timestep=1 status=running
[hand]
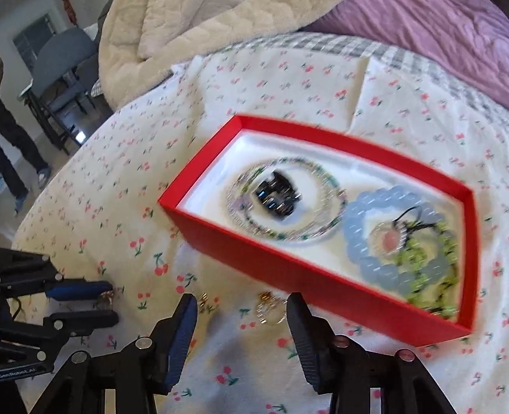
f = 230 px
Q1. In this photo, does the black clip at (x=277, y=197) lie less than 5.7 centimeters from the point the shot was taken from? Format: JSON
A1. {"answer": false}

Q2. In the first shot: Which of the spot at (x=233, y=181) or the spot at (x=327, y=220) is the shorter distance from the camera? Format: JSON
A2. {"answer": "spot at (x=327, y=220)"}

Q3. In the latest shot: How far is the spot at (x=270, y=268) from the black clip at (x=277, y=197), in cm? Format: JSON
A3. {"answer_cm": 3.8}

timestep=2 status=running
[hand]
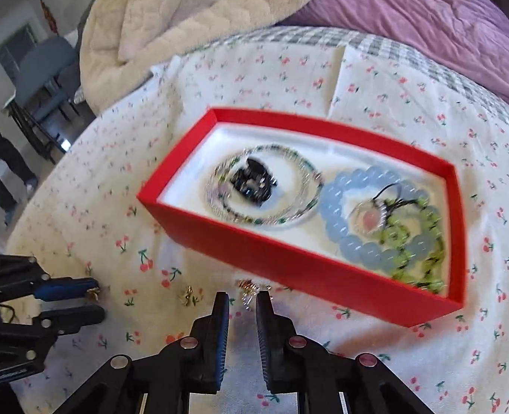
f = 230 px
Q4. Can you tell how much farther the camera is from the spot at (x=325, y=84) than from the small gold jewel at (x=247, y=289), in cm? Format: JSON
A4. {"answer_cm": 10.4}

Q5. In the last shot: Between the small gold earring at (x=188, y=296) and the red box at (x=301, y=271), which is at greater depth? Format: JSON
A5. {"answer": "small gold earring"}

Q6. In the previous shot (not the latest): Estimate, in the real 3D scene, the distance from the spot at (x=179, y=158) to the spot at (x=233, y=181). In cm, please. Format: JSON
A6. {"answer_cm": 10.3}

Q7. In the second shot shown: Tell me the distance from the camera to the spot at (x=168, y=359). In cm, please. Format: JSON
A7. {"answer_cm": 6.2}

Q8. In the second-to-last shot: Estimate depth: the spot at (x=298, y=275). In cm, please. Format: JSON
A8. {"answer_cm": 10.0}

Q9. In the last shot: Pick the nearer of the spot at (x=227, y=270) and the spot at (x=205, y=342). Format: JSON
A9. {"answer": "spot at (x=205, y=342)"}

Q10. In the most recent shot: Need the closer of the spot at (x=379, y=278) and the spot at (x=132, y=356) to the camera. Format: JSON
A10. {"answer": "spot at (x=379, y=278)"}

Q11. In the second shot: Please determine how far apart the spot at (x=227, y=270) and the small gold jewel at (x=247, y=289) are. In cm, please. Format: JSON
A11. {"answer_cm": 1.9}

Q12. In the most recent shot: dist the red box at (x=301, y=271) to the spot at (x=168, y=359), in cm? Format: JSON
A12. {"answer_cm": 6.9}

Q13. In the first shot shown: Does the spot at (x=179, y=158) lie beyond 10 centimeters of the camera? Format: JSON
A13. {"answer": true}

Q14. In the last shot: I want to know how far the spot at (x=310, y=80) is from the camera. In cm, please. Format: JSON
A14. {"answer_cm": 25.0}

